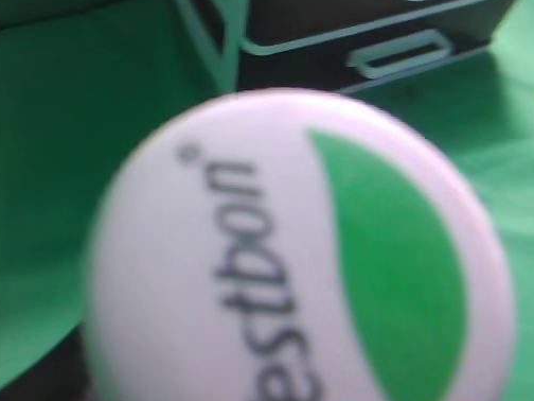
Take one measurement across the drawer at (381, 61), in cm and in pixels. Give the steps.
Real size ~ 5.1 cm
Endpoints: (375, 30), (385, 80)
Size in the image = sqrt((385 - 375)**2 + (80 - 30)**2) = 51 px
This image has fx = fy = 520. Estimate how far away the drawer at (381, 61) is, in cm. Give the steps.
Depth = focal length * real size / size in the image = 520 * 5.1 / 51 = 52.0 cm
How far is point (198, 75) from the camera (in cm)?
59.1
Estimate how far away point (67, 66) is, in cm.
58.8
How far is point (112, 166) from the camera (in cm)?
51.5
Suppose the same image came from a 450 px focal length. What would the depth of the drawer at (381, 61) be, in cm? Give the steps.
Depth = focal length * real size / size in the image = 450 * 5.1 / 51 = 45.0 cm
